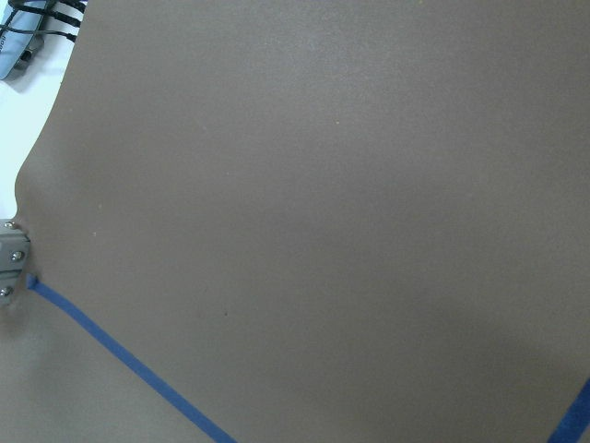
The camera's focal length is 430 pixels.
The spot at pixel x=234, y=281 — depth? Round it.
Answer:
27 centimeters.
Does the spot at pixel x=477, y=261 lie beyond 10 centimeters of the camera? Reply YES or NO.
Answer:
YES
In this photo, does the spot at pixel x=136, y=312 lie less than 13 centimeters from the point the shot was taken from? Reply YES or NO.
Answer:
NO
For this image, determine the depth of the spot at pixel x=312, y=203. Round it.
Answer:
Around 25 centimeters.
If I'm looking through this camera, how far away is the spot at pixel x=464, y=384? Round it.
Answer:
22 centimeters from the camera.
